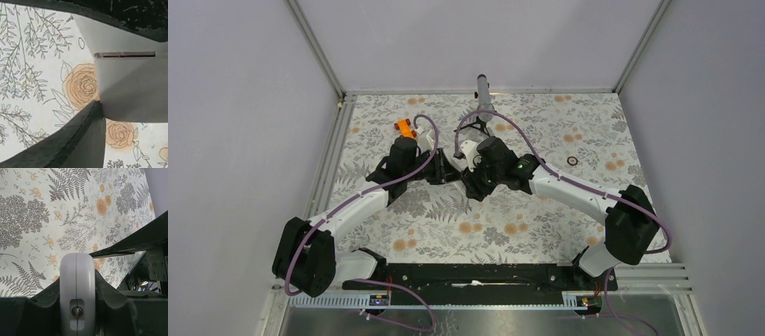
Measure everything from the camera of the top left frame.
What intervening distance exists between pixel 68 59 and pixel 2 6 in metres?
0.07

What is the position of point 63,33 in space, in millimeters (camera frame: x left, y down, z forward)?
(14, -40, 285)

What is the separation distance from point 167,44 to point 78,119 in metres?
0.04

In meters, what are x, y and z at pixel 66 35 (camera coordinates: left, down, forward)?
(0.012, -0.038, 0.285)

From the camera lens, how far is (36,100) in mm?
304

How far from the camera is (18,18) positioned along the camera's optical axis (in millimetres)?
296

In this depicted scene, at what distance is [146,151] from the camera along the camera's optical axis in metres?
0.28

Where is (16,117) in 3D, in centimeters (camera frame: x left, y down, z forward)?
(5.2, 2.7, 31.3)

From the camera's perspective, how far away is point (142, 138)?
11.00 inches

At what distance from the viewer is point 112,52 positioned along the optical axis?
125 mm

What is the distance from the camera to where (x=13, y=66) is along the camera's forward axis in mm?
306

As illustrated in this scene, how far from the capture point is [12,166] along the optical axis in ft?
0.28

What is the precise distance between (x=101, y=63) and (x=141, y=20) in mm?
34

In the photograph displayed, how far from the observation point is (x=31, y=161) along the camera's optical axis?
0.295 ft

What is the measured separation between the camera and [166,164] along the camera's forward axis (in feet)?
0.91
